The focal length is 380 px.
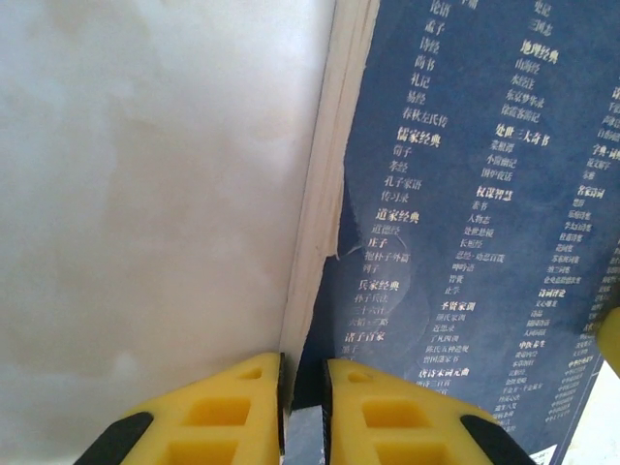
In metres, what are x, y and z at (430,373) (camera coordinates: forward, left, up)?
(0.107, -0.036, -0.039)

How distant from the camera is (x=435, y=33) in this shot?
8.1 cm

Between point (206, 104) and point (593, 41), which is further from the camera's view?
point (593, 41)

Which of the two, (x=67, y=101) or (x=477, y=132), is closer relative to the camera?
(x=67, y=101)

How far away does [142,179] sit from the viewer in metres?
0.071

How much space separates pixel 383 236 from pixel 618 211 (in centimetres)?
8.1

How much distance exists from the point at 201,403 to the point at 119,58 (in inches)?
2.48

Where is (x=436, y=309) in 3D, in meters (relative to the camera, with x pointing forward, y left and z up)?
(0.103, -0.036, -0.020)

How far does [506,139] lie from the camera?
0.318 ft

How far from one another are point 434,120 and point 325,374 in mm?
63

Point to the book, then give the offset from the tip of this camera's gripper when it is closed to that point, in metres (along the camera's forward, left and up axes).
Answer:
(466, 213), offset (0.005, -0.042, 0.040)

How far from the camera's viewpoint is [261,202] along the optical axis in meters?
0.082

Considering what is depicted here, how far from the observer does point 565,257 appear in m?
0.114

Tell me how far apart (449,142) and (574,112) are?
0.043 meters

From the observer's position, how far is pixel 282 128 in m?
0.079

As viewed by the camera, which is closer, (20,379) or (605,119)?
(20,379)

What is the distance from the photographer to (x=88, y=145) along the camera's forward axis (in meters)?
0.066

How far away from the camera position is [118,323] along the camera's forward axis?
3.06 inches
